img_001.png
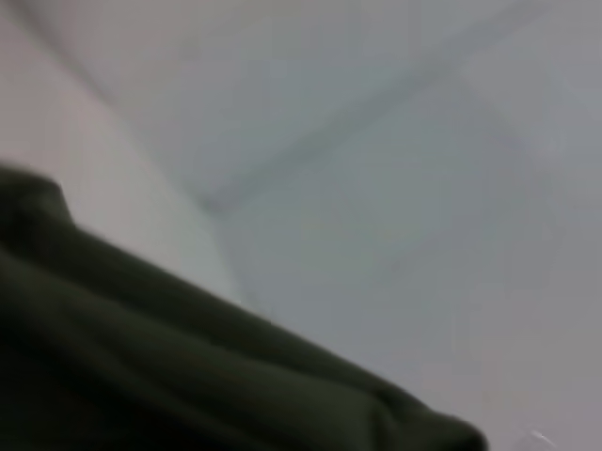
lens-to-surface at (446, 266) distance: 881 mm
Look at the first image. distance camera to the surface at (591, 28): 956 mm
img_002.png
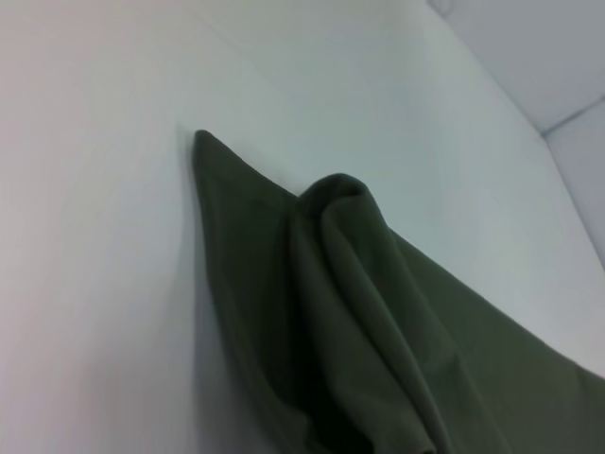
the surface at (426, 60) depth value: 763 mm
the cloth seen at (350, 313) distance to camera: 310 mm
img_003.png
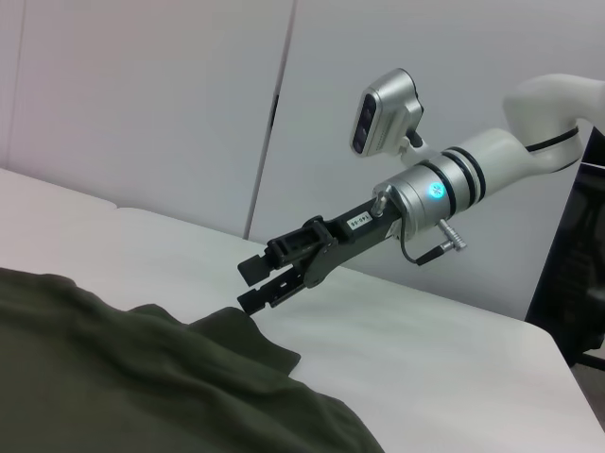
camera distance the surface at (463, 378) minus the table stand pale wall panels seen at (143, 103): -297 mm
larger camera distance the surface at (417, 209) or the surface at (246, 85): the surface at (246, 85)
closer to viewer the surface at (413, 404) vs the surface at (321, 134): the surface at (413, 404)
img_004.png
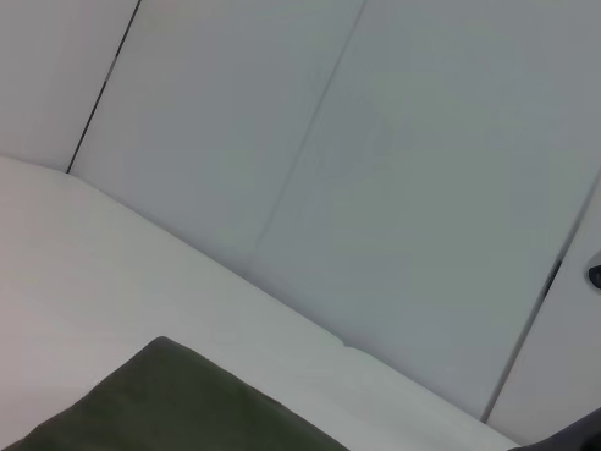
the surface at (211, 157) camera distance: 1117 mm
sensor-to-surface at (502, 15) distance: 909 mm
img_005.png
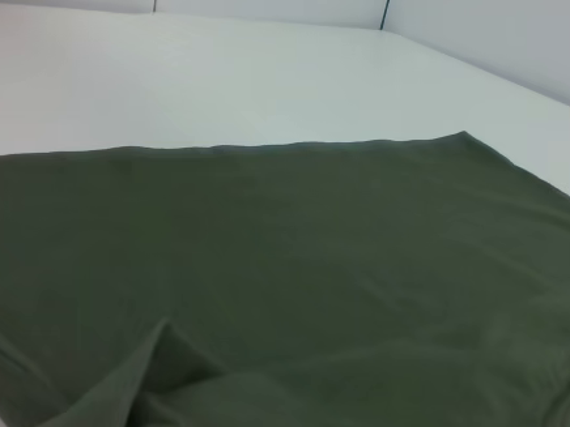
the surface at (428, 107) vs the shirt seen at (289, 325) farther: the surface at (428, 107)
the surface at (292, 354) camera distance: 356 mm
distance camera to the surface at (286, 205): 515 mm
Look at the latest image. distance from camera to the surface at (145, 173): 518 mm
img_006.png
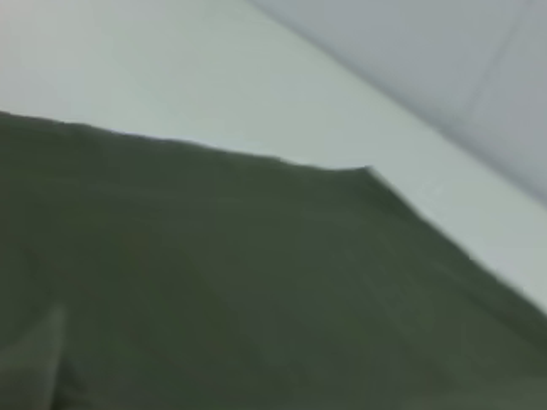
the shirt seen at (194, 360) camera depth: 401 mm
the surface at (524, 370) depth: 547 mm
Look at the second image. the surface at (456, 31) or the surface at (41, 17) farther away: the surface at (456, 31)
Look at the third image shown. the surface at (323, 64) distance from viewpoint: 756 mm
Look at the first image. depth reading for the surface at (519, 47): 978 mm
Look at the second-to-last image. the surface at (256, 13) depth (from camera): 1068 mm
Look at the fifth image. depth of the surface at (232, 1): 1039 mm
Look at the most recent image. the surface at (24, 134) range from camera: 529 mm
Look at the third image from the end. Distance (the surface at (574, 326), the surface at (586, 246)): 90 mm
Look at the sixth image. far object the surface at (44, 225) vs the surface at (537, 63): the surface at (537, 63)
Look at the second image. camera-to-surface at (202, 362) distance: 227 mm
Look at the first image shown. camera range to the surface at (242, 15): 904 mm
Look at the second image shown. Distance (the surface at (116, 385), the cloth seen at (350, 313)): 146 mm
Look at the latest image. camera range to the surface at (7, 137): 514 mm
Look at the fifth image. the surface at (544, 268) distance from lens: 503 mm
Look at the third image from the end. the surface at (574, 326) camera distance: 819 mm
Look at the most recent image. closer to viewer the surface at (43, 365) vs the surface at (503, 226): the surface at (43, 365)
